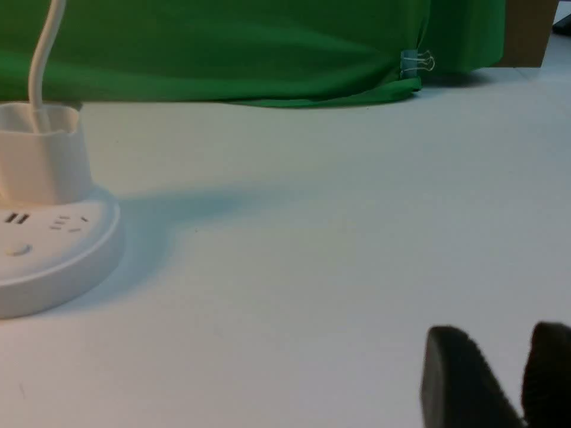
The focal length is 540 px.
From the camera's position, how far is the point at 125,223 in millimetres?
427

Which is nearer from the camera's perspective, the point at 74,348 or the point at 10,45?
the point at 74,348

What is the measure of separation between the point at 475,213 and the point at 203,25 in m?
0.343

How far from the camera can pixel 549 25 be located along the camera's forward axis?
740mm

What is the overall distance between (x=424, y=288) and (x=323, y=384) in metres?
0.111

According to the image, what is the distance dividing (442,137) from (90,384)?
421 mm

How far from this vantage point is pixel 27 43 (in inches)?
22.53

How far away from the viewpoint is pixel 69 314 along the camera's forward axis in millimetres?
343

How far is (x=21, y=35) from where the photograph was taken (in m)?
0.566

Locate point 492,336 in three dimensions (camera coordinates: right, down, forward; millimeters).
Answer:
(129, 76, 334)

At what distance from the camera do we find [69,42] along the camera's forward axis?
0.573 meters

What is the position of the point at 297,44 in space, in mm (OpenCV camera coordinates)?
(14, -189, 601)

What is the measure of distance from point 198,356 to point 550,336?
0.236m

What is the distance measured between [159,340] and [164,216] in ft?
0.443

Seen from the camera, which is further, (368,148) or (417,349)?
(368,148)

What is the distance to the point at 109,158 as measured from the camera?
0.514 meters

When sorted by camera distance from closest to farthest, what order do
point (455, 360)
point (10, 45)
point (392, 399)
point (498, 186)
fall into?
point (455, 360) → point (392, 399) → point (498, 186) → point (10, 45)

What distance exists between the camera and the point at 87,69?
0.592 meters

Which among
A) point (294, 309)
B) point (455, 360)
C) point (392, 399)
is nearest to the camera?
point (455, 360)

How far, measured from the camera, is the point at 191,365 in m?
0.310

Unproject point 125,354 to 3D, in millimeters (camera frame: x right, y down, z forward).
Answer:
(-94, 82, 316)

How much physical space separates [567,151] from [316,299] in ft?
1.144

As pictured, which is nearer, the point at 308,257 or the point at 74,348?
the point at 74,348
